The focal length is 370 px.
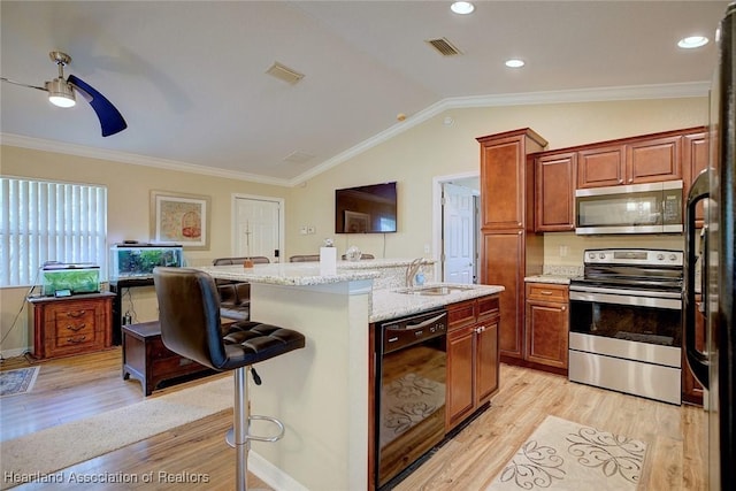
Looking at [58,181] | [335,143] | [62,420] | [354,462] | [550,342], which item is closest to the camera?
[354,462]

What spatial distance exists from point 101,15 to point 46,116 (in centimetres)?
186

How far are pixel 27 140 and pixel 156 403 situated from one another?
3.46m

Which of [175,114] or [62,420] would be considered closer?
[62,420]

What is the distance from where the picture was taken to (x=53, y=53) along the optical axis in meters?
2.83

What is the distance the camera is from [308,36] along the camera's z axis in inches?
132

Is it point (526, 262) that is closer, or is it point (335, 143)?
point (526, 262)

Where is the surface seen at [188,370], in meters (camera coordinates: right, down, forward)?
(-1.60, 1.12, 3.32)

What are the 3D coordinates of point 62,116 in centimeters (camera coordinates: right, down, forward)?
(-316, -133, 386)

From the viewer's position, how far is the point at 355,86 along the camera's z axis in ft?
14.1

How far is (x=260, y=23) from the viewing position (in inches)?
121

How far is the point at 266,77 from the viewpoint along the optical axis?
12.5ft

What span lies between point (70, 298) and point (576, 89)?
5867mm

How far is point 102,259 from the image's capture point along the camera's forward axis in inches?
187

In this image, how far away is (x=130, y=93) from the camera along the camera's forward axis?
142 inches

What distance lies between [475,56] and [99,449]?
13.4ft

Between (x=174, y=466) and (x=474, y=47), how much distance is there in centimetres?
372

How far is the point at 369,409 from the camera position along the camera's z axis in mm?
1758

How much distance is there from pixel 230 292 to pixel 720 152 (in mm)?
4532

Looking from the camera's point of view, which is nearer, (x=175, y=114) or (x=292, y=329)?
(x=292, y=329)

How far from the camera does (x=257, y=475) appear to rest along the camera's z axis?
204 centimetres

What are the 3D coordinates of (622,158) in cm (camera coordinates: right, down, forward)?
(236, -81, 345)

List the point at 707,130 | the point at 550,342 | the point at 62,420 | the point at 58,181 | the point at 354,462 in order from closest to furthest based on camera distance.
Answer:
the point at 707,130, the point at 354,462, the point at 62,420, the point at 550,342, the point at 58,181
